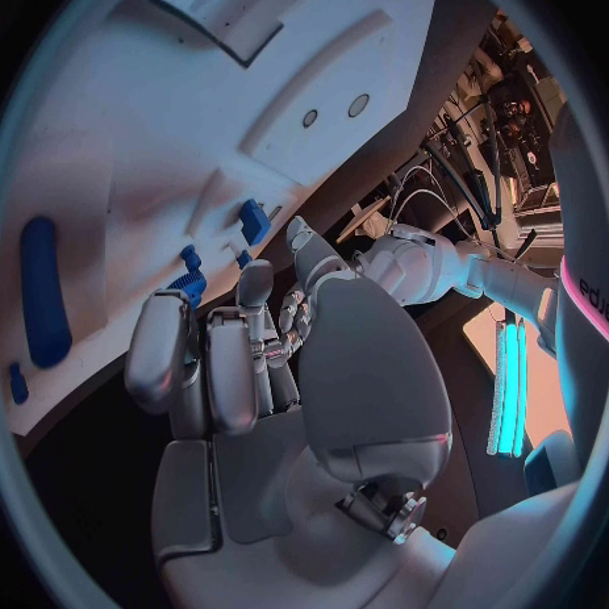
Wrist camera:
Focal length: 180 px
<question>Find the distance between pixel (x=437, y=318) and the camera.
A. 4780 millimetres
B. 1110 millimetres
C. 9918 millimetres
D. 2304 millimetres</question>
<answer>D</answer>
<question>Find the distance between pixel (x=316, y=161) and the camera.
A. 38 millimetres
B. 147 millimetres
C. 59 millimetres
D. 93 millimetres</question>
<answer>B</answer>
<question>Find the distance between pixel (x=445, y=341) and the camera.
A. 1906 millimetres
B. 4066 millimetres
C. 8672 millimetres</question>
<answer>A</answer>
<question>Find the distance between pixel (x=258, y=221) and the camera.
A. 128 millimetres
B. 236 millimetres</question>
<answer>A</answer>
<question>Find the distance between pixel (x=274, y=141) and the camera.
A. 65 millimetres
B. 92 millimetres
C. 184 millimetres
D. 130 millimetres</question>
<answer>B</answer>
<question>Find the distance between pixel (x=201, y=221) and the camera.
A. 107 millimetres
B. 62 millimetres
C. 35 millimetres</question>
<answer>A</answer>
